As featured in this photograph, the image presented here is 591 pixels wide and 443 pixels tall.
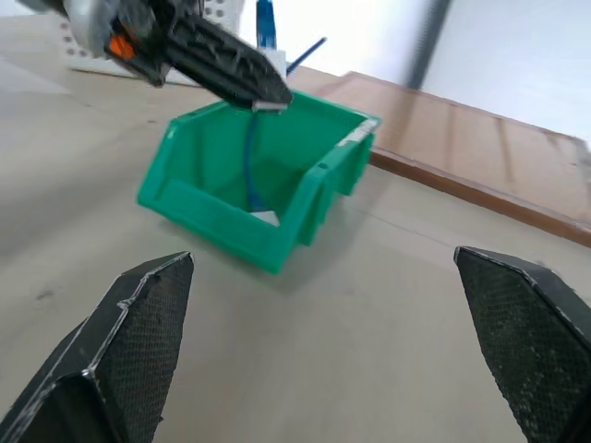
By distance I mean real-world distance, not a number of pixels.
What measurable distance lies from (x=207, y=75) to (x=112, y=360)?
182 millimetres

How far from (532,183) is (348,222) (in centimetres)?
25.1

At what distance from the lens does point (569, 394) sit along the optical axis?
2.40 inches

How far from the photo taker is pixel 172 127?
244 millimetres

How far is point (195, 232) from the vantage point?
0.811ft

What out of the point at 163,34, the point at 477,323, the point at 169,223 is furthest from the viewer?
the point at 169,223

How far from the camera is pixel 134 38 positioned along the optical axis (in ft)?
0.625

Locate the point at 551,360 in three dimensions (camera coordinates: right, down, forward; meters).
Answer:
(0.047, 0.025, 0.065)

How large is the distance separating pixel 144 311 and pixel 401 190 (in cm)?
34.5

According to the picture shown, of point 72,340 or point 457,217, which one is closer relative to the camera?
point 72,340

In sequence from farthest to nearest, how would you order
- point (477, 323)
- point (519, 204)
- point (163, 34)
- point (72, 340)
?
point (519, 204) → point (163, 34) → point (477, 323) → point (72, 340)

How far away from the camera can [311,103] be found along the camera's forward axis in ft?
1.069

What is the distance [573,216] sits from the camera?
1.187 feet

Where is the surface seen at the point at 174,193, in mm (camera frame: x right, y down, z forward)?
(-80, -20, 251)

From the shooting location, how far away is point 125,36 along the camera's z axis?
0.189m

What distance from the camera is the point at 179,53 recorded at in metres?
0.202

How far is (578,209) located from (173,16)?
1.379 feet

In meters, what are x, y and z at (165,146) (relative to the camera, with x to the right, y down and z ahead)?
(-0.084, -0.052, 0.245)

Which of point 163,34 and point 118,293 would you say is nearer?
point 118,293

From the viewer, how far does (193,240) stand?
0.877ft

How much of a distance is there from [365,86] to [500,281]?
0.610m

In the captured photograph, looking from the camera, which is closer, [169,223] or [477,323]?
[477,323]

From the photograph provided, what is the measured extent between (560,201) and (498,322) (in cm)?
39.2
